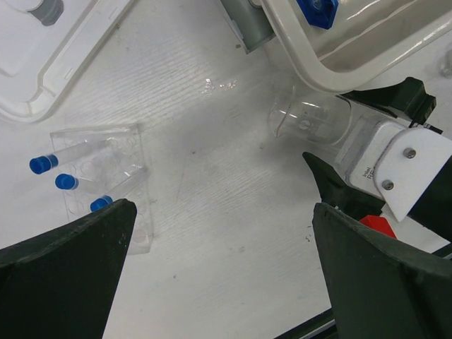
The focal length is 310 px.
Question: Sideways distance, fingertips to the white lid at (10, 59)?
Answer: left by 21.2 centimetres

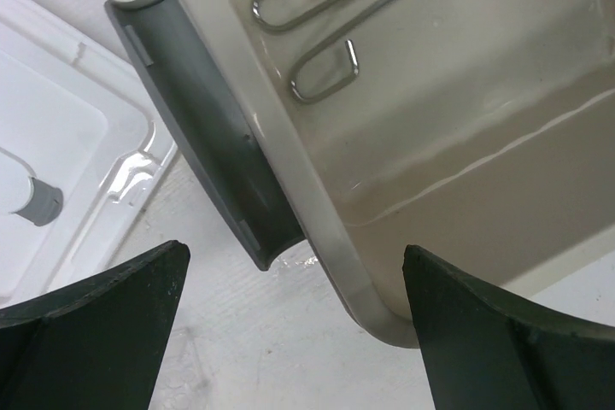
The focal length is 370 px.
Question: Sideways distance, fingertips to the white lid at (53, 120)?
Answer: left by 15.6 centimetres

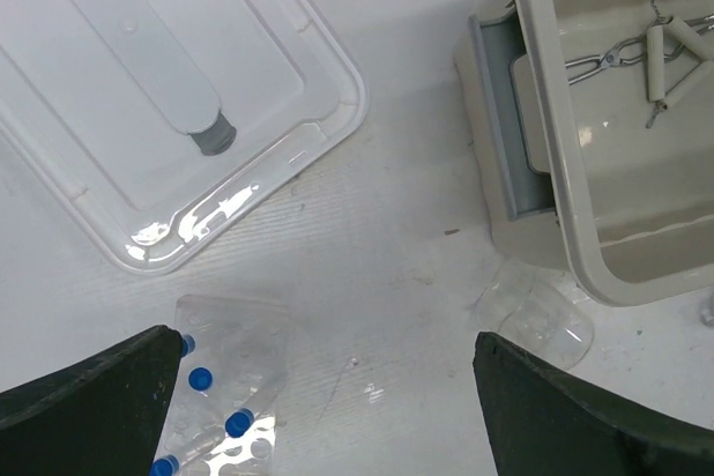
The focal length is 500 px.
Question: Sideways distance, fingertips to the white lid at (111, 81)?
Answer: left by 15.4 centimetres

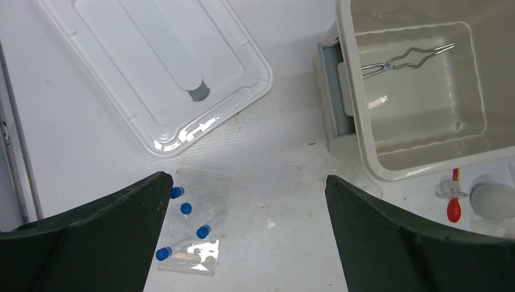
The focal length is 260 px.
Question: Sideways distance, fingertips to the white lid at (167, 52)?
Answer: left by 12.6 centimetres

